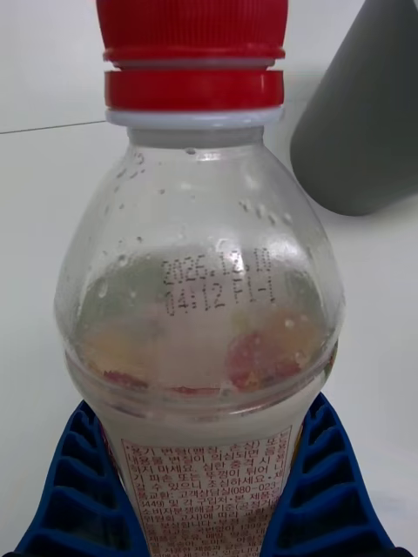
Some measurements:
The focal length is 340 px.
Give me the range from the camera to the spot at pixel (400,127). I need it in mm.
about 272 mm
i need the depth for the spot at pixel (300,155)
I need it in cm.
about 38.9 cm
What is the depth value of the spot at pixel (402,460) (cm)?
about 39.3 cm
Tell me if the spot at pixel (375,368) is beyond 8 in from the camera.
yes
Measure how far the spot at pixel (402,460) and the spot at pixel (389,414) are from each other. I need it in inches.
about 2.1 in
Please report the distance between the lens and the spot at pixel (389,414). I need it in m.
about 0.399 m
